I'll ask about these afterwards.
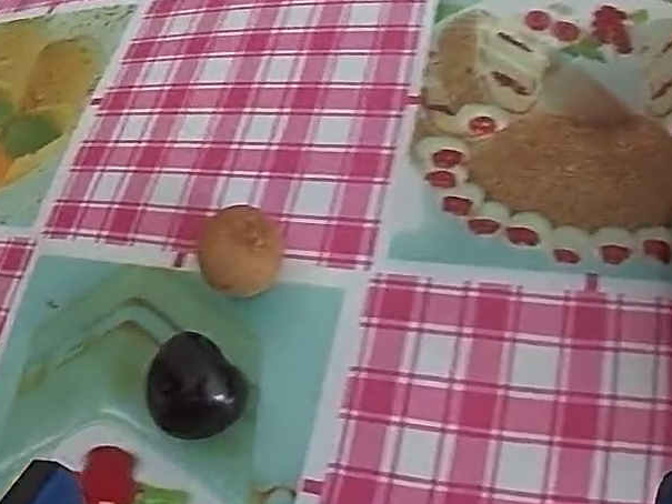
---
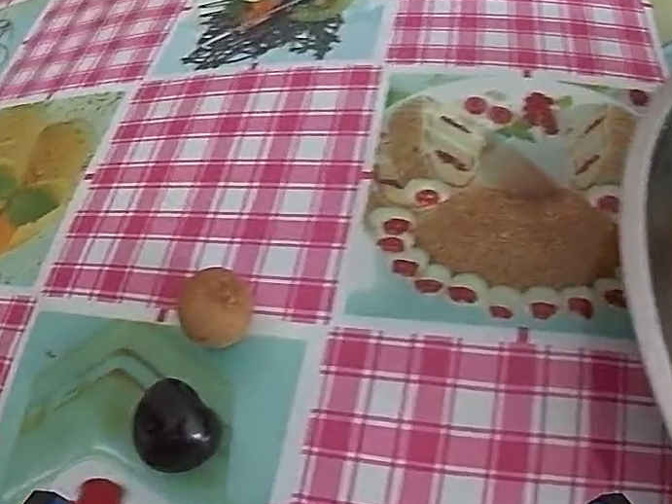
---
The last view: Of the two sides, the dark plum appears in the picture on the left.
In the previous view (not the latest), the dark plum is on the left.
